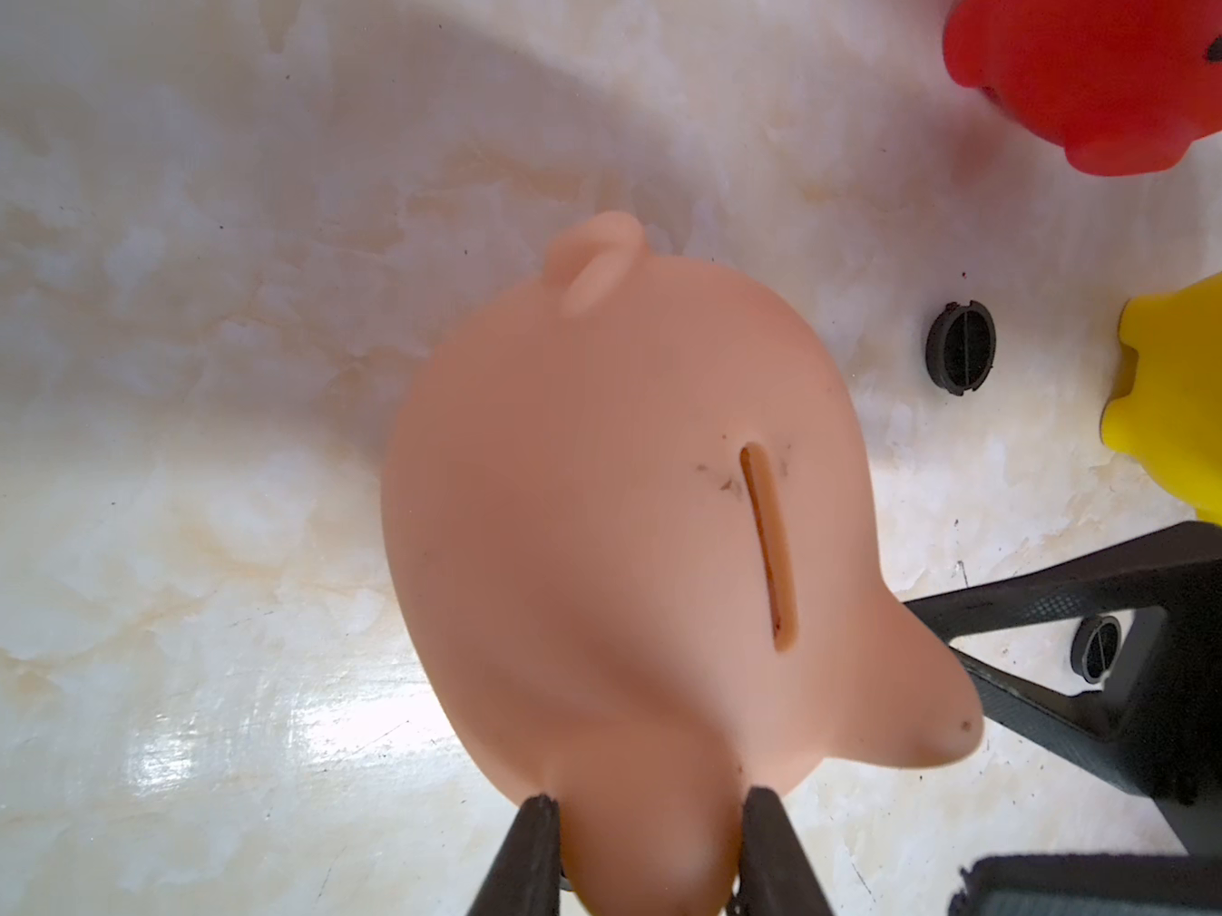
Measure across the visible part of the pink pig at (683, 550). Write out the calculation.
True span ≈ 8.4 cm
Opposite edges: (445, 711), (861, 431)
Span in the image = √((861 − 445)² + (711 − 431)²) = 501 px
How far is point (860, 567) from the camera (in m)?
0.107
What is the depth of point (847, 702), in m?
0.107
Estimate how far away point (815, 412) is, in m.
0.100
